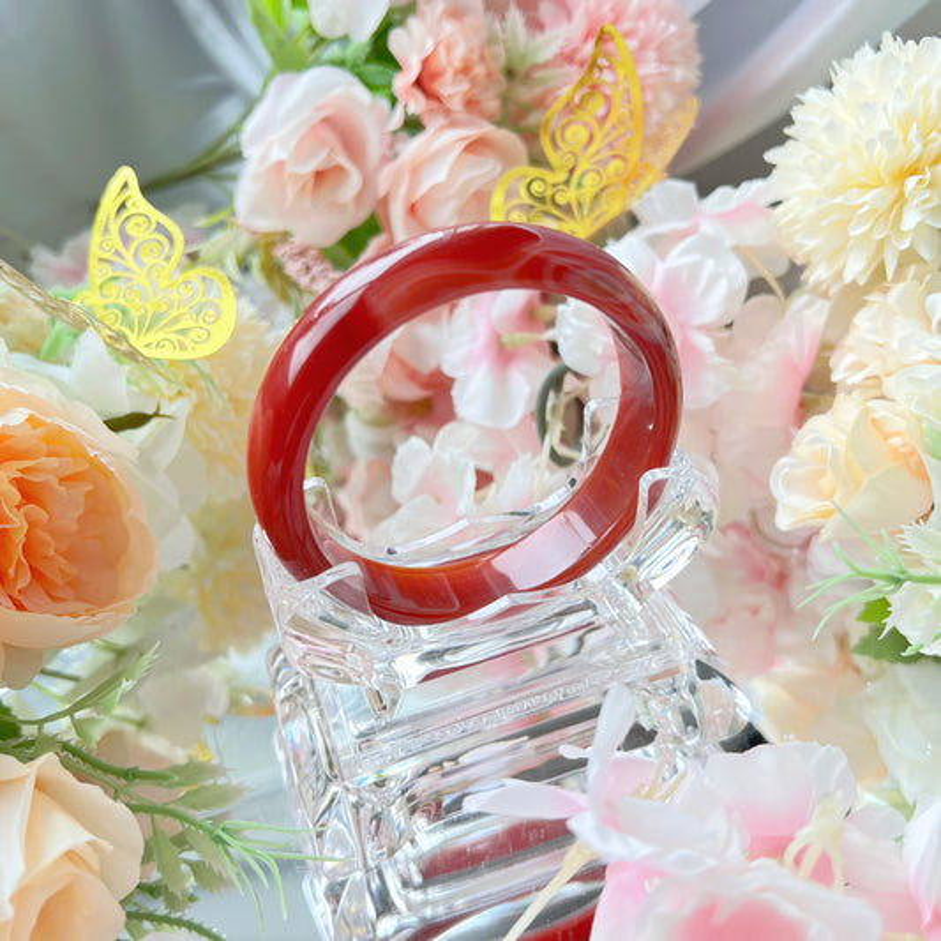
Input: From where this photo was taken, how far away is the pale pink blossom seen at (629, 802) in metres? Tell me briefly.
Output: About 0.228 metres.
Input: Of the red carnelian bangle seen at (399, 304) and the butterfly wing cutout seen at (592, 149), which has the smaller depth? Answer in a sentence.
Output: That would be the red carnelian bangle.
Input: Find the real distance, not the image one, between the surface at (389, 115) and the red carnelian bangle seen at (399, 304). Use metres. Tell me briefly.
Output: Around 0.130 metres.
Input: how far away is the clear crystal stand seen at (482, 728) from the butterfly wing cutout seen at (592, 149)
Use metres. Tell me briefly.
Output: Straight line: 0.143 metres.
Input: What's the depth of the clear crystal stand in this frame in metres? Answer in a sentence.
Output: The clear crystal stand sits about 0.309 metres away.
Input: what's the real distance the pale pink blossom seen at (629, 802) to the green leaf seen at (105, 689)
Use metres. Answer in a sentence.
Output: I'd say 0.105 metres.
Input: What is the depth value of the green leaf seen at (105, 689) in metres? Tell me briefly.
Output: Approximately 0.293 metres.
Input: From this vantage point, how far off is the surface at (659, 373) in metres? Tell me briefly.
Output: Approximately 0.307 metres.
